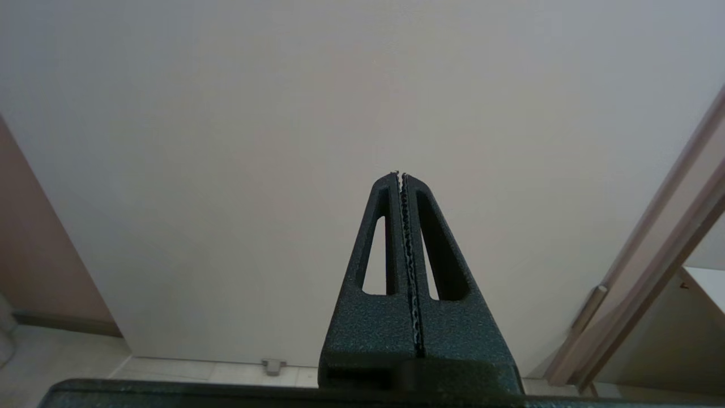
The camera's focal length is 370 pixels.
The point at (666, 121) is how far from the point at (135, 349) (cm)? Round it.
approx. 116 centimetres
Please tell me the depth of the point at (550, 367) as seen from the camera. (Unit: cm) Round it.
approx. 82 centimetres
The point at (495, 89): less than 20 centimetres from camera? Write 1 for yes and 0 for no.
0
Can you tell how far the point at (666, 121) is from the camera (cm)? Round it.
approx. 44 centimetres
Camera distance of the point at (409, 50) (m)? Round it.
approx. 0.43 metres
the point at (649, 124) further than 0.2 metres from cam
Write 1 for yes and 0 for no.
1
